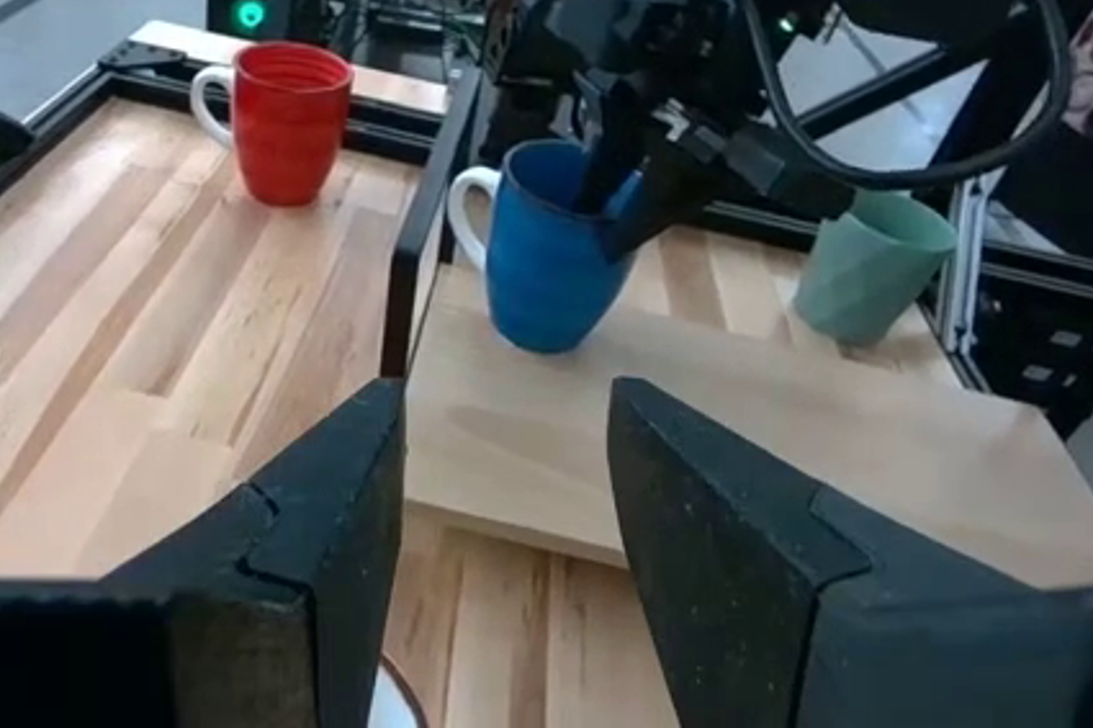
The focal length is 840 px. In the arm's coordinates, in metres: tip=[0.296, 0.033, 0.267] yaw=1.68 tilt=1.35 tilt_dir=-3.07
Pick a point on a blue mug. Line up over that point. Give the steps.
Blue mug: pixel (543, 263)
Where the gripper would land: below the image
Error right in the image: about 0.071 m
Error up in the image: about 0.300 m
Image right, in the arm's axes = (cos(yaw), sin(yaw)) = (cos(1.68), sin(1.68)) = (-0.109, 0.994)
Image up, in the arm's axes = (-sin(yaw), cos(yaw)) = (-0.994, -0.109)
Move = error right * image right + error up * image up = 0.071 * (-0.109, 0.994) + 0.300 * (-0.994, -0.109) = (-0.306, 0.038) m
Target = tip + move = (0.296, 0.033) + (-0.306, 0.038) = (-0.010, 0.071) m
Length of the move = sqrt((-0.306)^2 + 0.038^2) = 0.308 m
Lined up before the move (within 0.02 m)? 0.308 >= 0.02, so no
